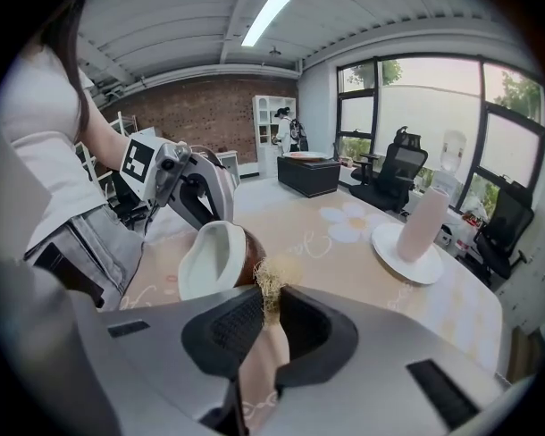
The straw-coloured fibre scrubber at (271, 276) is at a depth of 0.101 m.
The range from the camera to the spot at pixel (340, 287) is 0.159 m.
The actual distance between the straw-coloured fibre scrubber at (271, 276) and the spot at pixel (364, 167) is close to 1.764 m.
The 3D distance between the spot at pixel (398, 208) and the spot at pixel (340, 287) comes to 1.450 m.
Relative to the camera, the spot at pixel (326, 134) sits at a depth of 2.492 m.
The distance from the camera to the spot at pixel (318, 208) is 0.338 m.
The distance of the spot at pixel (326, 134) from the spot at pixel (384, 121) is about 1.182 m.
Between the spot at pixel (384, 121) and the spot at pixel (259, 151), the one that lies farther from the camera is the spot at pixel (259, 151).
